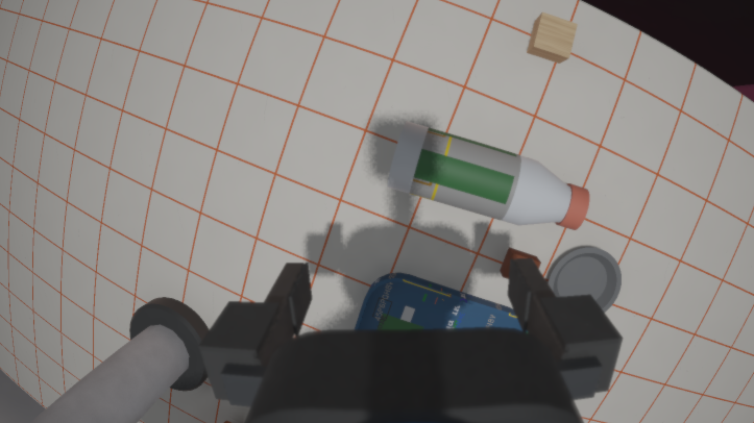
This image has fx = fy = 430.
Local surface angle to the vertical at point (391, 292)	90°
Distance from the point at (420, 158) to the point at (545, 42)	115mm
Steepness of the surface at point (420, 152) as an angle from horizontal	17°
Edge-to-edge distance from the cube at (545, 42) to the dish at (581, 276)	135mm
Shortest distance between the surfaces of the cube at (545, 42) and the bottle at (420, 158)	72mm
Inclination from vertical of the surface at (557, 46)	90°
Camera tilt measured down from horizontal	76°
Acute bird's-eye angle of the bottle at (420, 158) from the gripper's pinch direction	17°
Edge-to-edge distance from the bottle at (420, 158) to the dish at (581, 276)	22mm
